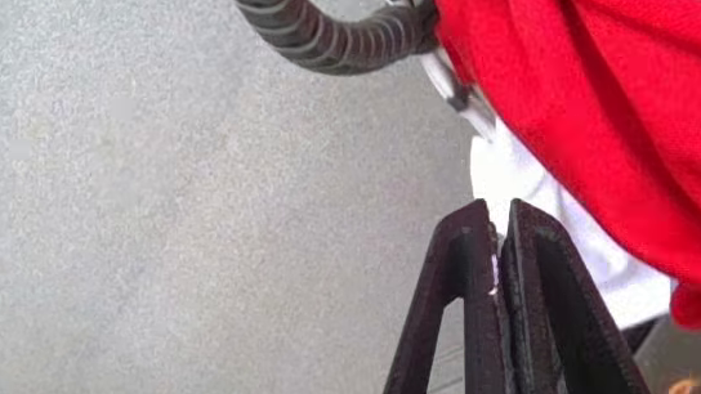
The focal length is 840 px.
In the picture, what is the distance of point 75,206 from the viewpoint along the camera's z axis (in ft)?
2.17

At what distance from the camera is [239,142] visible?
2.099 ft

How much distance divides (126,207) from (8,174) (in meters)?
0.09

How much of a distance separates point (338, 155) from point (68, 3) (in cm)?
21.2

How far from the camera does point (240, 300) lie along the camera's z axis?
28.17 inches

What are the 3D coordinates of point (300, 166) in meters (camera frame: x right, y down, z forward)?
(-0.037, -0.022, 0.653)

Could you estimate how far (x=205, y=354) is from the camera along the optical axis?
74.6 centimetres

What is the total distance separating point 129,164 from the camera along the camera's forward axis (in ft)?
2.12

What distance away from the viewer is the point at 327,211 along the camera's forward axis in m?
0.68

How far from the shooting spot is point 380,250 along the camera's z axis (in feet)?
2.28

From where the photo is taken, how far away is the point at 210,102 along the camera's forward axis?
62.2 centimetres

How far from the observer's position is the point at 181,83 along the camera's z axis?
2.014 ft

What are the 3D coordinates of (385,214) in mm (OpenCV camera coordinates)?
(30, 15, 679)

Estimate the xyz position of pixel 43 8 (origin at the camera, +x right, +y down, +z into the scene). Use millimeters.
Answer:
(-202, -124, 583)

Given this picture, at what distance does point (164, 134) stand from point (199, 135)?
0.03 metres

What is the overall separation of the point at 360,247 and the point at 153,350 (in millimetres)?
207

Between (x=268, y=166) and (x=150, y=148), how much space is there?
87 millimetres

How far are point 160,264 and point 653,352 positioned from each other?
1.349 ft
